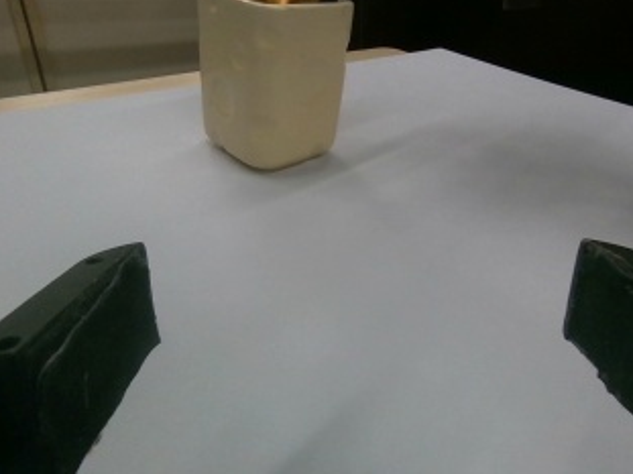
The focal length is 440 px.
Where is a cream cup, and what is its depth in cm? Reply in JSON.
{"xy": [275, 70], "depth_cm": 26.6}
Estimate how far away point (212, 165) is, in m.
0.313
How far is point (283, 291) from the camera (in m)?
0.218
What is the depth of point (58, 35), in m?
1.277
